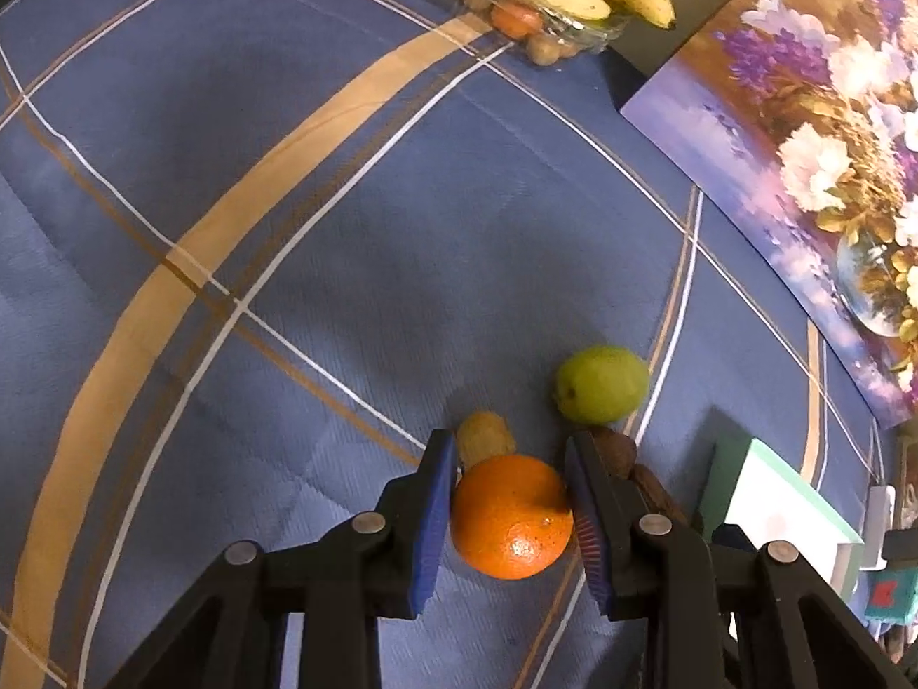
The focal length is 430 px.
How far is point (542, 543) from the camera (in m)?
0.101
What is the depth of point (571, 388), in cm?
19.2
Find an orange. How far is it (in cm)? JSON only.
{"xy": [512, 516], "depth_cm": 10.0}
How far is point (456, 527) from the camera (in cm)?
10.5
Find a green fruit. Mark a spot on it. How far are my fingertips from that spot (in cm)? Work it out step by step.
Where the fingertips would meet: pixel (504, 440), depth ≈ 13.1 cm
Green fruit: pixel (602, 384), depth ≈ 18.8 cm
Forward = object depth - fingertip depth = 18.8 - 13.1 = 5.7 cm
Right of the fingertips ≈ 4.3 cm
Down from the fingertips ≈ -1.0 cm
Total distance = sqrt(forward^2 + right^2 + down^2) = sqrt(5.7^2 + 4.3^2 + (-1.0)^2) = 7.2 cm
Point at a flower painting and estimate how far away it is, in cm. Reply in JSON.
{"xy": [800, 79], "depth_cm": 23.0}
